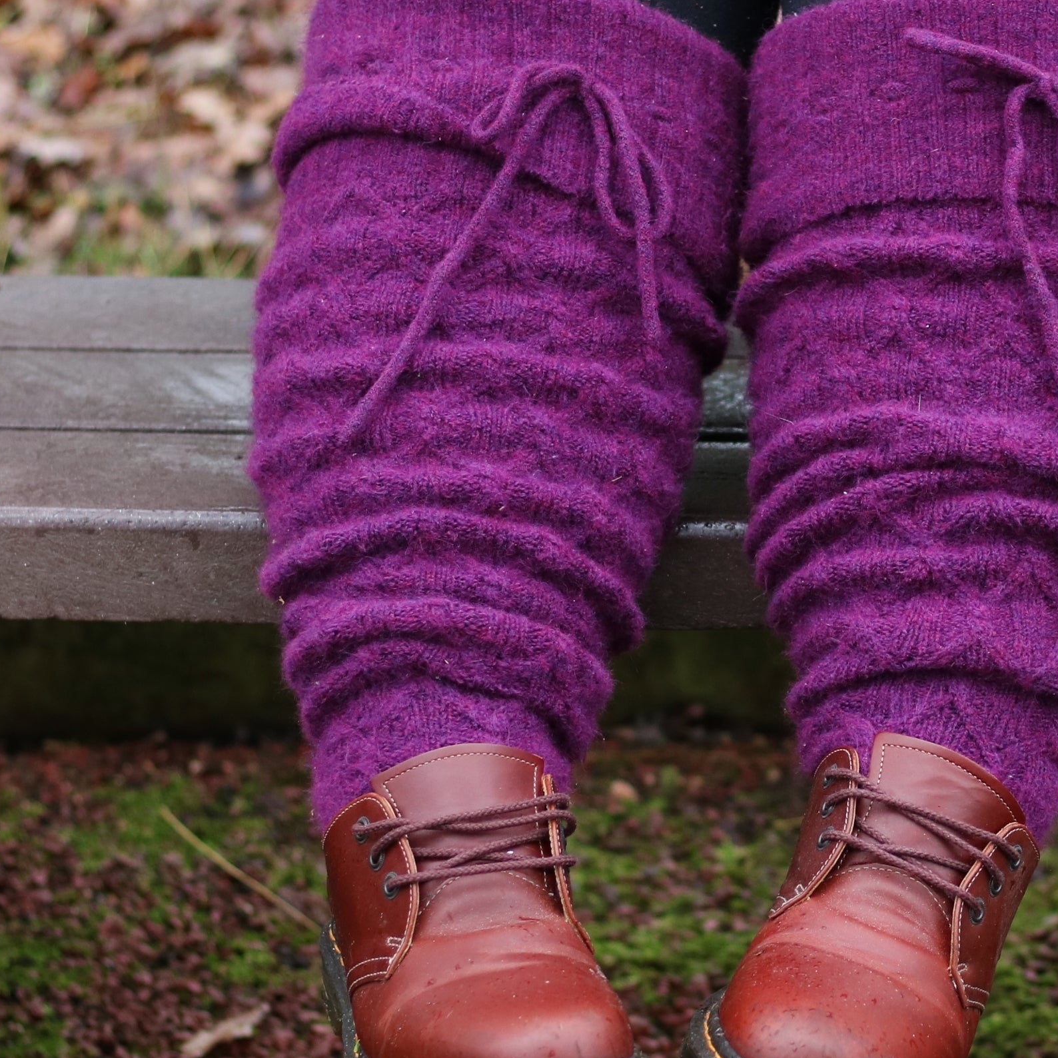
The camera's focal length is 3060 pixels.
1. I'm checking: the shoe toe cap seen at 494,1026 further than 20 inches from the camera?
yes
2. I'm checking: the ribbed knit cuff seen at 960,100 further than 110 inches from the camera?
no
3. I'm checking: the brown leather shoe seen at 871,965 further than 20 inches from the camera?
yes
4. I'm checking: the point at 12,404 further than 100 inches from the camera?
no
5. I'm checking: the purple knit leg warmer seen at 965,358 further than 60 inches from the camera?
no
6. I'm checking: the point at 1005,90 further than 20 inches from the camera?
yes
